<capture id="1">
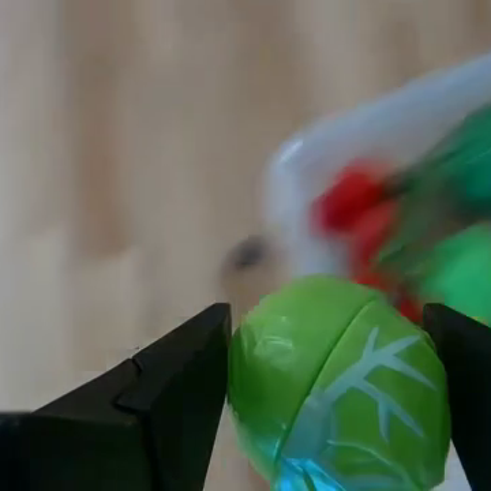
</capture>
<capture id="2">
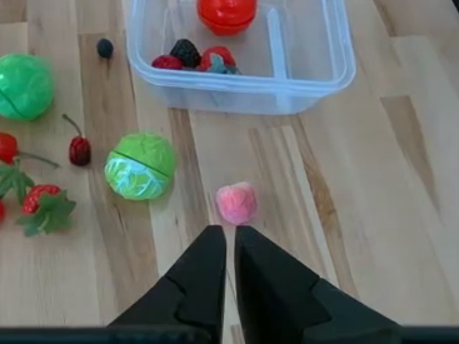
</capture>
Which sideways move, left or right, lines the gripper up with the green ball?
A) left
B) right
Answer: A
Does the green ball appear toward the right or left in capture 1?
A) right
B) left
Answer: A
